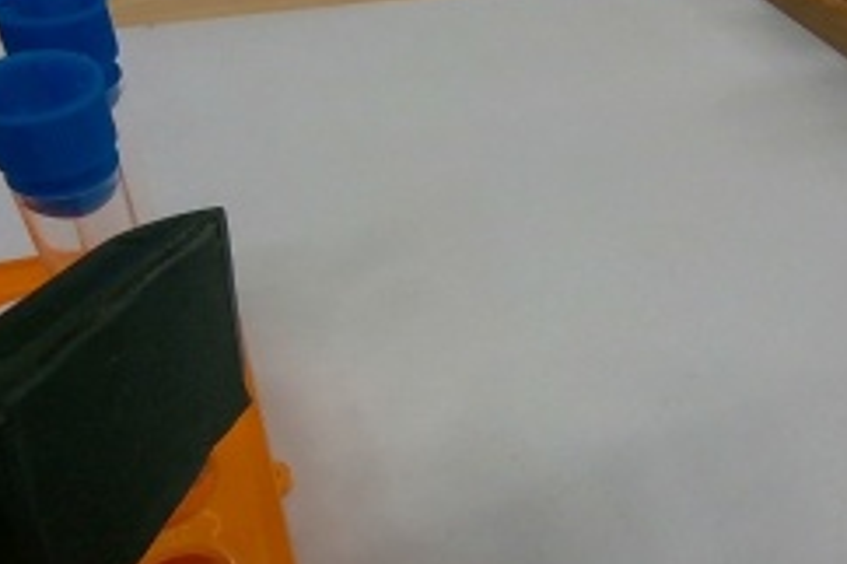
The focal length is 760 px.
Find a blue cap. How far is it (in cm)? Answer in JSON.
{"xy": [29, 96], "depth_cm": 10.2}
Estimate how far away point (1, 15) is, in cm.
11.2
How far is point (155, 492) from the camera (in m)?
0.070
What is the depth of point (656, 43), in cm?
37.6
